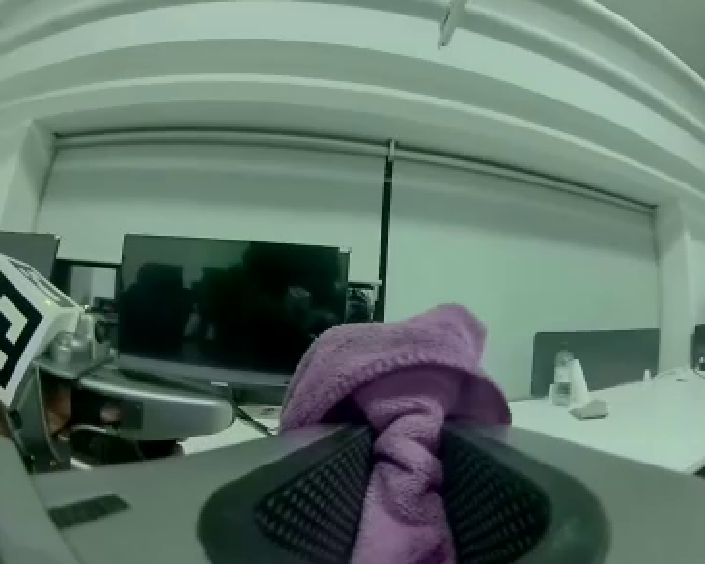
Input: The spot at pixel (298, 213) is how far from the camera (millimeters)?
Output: approximately 1150 millimeters
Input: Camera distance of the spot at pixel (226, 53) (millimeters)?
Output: approximately 919 millimeters
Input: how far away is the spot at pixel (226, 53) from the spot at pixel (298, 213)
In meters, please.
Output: approximately 0.685 meters
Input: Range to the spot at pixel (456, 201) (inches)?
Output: approximately 46.6 inches
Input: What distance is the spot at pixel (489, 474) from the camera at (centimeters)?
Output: approximately 6.7 centimeters
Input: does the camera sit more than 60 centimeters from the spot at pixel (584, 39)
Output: yes
